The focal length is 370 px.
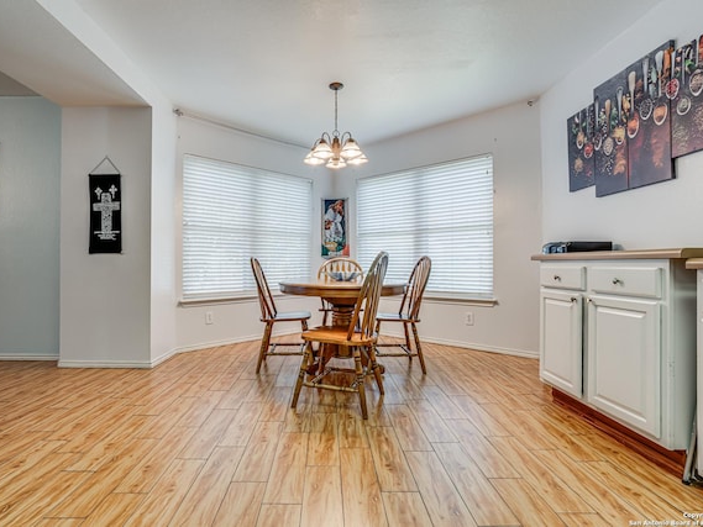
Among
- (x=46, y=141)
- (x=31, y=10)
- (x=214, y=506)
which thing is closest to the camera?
(x=214, y=506)

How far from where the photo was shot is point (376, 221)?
15.5 feet

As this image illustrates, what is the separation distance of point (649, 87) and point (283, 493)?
9.77ft

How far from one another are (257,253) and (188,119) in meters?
1.62

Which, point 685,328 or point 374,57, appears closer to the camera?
point 685,328

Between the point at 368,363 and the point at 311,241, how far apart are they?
2.55 m

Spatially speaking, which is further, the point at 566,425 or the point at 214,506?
the point at 566,425

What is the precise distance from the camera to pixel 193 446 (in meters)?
1.77

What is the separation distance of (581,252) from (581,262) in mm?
109

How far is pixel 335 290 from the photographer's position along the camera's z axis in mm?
2466

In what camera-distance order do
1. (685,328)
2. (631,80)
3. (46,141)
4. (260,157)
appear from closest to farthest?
(685,328)
(631,80)
(46,141)
(260,157)

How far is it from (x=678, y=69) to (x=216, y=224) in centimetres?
389

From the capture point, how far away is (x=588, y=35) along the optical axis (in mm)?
2565

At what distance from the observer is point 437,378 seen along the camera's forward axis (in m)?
2.90

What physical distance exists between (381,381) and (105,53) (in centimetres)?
289

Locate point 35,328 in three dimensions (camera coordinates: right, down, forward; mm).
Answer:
(-2992, 618, 3380)

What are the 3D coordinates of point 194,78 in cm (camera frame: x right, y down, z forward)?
(-132, -156, 305)

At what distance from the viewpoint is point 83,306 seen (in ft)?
10.2

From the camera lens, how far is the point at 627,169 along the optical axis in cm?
246

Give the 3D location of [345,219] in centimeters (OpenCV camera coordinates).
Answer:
(-9, -59, 489)

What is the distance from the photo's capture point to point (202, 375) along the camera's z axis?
2.91m

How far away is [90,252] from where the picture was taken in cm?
312

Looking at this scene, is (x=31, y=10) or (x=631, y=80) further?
(x=631, y=80)
